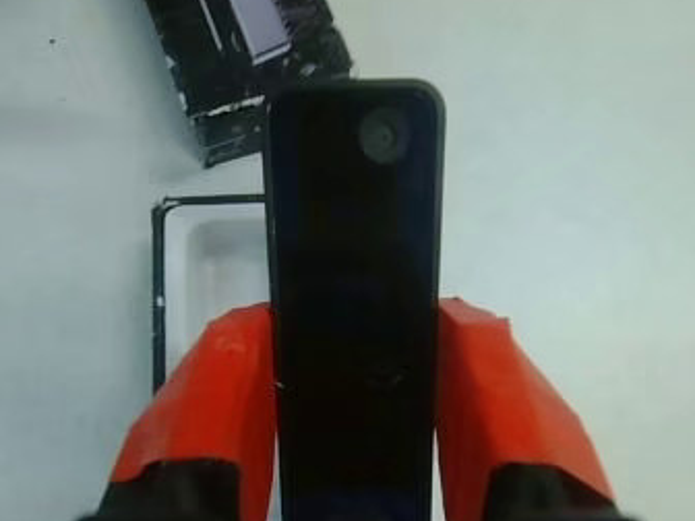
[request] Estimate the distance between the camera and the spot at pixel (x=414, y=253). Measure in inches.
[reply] 4.3in
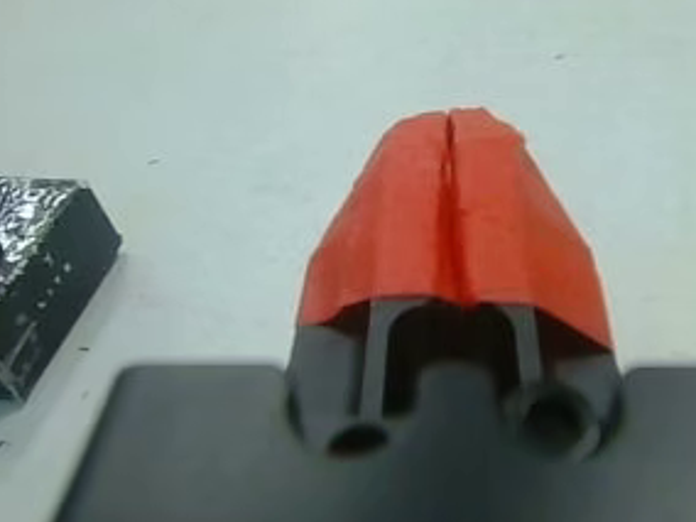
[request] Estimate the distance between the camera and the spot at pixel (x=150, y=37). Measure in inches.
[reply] 12.5in
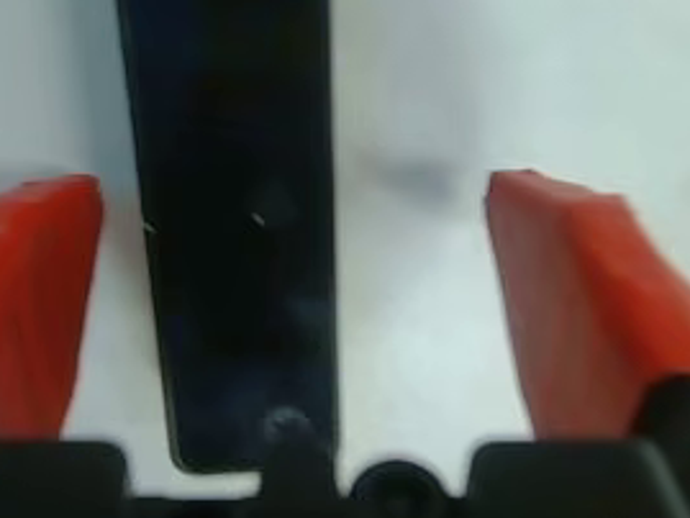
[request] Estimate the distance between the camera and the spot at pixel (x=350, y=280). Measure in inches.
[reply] 5.0in
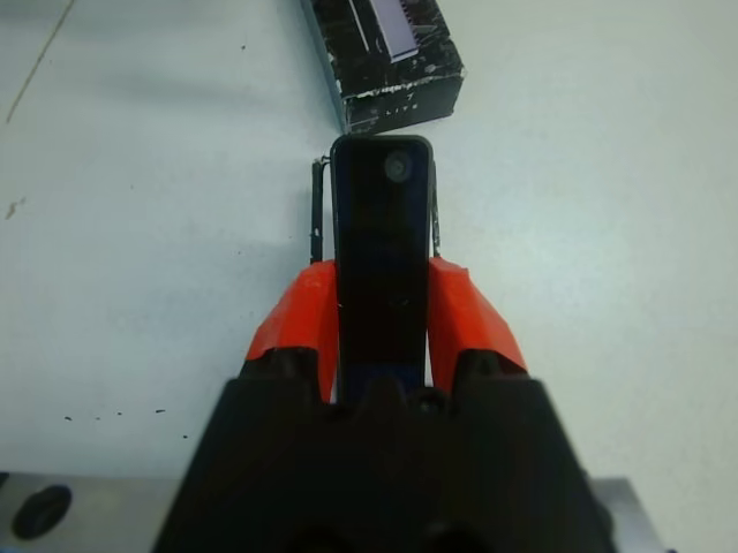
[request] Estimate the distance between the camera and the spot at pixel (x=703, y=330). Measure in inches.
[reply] 6.1in
